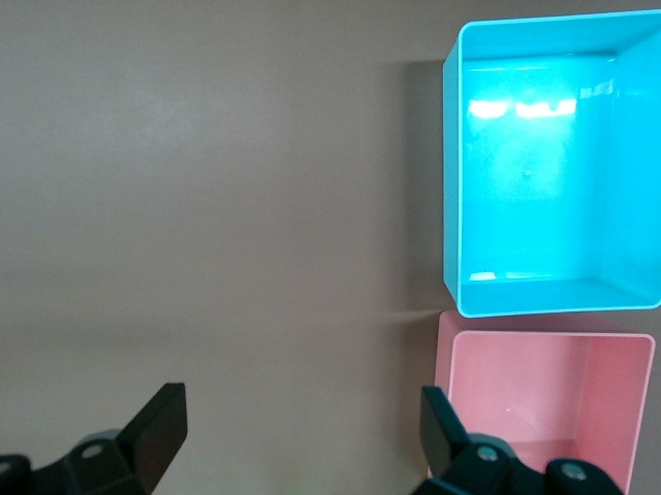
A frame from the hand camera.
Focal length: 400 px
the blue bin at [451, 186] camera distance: 496 millimeters.
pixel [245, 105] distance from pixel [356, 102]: 149 millimeters.
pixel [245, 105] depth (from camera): 531 millimeters.
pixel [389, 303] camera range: 586 millimeters.
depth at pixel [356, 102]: 530 millimeters.
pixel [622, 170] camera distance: 520 millimeters.
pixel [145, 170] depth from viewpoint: 549 millimeters.
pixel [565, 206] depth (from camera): 560 millimeters.
